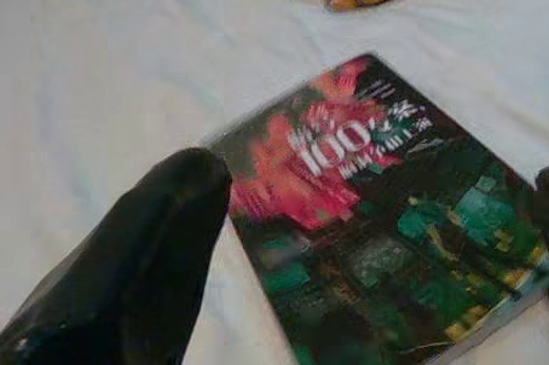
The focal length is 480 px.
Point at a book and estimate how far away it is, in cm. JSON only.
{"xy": [392, 242], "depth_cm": 24.8}
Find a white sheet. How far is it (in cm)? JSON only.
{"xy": [107, 59], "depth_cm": 50.3}
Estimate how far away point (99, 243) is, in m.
0.07
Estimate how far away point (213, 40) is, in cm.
47.6
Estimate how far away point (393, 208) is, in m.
0.26
